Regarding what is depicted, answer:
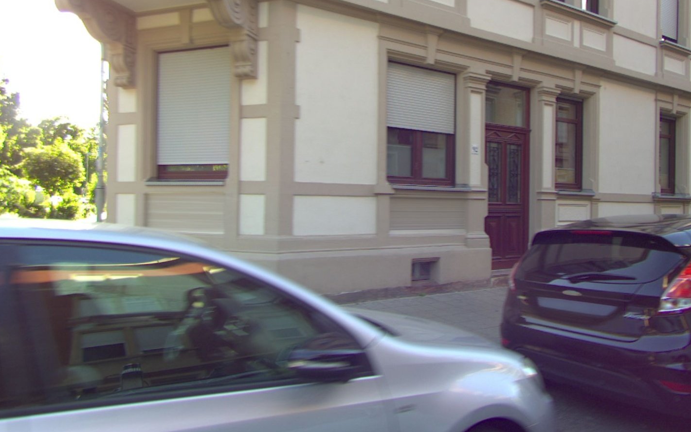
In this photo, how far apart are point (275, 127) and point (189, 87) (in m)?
1.57

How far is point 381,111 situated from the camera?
6848mm

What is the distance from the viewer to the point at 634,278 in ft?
9.92

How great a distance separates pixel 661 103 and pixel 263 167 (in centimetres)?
970

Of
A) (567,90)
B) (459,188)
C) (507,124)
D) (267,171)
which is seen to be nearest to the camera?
(267,171)

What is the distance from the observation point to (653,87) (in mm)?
10675

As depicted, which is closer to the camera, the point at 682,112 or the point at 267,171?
the point at 267,171

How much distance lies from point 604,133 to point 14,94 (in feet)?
134

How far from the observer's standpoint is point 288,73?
611 centimetres

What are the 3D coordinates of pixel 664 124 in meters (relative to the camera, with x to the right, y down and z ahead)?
(7.69, -2.12, 11.56)

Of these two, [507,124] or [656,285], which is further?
[507,124]

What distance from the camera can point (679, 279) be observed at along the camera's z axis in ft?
10.1

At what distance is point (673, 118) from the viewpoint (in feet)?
37.6

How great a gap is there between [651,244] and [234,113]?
4.76 m

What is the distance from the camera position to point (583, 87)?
30.6 feet

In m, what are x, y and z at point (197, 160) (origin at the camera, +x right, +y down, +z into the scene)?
(-2.11, -0.76, 6.78)

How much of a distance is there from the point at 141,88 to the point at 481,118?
5.26m

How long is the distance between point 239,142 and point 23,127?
38.9 metres

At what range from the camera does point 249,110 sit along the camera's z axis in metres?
6.13

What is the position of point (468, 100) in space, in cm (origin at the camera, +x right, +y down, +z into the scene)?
(200, -181, 776)

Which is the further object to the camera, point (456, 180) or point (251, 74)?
point (456, 180)

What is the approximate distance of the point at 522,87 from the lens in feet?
28.5

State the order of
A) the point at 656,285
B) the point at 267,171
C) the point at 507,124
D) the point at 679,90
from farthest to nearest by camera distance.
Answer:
the point at 679,90 > the point at 507,124 > the point at 267,171 > the point at 656,285
